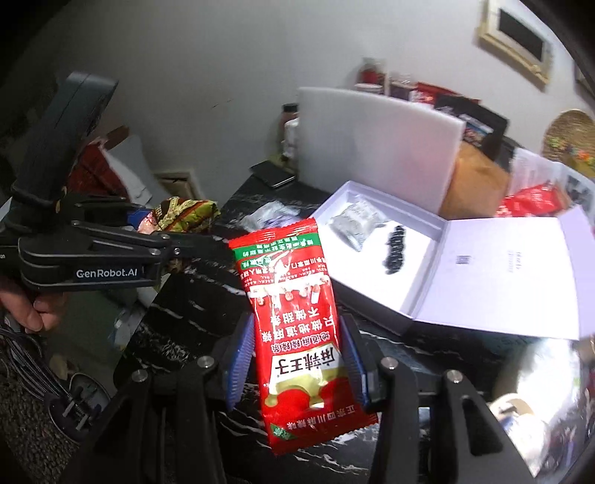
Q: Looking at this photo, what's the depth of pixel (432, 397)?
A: 6.1 centimetres
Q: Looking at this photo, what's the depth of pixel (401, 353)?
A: 28.1 centimetres
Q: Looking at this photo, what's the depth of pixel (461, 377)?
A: 6.0 centimetres
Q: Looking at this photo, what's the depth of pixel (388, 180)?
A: 39.6 centimetres
